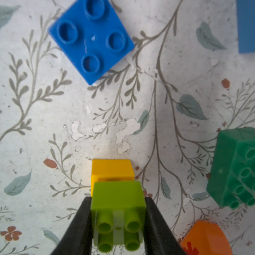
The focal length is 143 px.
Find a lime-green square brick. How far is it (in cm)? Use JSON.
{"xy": [117, 198], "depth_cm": 8.6}
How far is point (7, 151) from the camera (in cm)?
10.8
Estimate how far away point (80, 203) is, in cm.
13.4
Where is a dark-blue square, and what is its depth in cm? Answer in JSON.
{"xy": [91, 39], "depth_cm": 7.5}
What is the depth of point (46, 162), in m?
0.12
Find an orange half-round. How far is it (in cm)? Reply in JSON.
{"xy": [207, 238], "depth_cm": 14.9}
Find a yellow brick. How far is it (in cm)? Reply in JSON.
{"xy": [111, 169], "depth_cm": 10.9}
